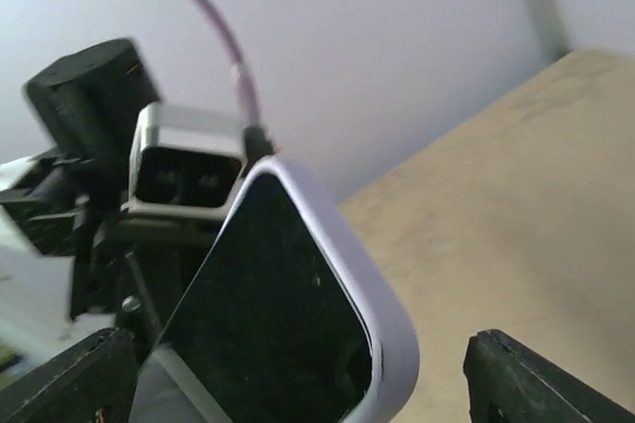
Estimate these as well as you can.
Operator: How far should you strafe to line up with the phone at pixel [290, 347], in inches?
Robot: Probably 0.1 inches left.
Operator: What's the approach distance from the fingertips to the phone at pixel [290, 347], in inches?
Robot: Estimated 0.4 inches.
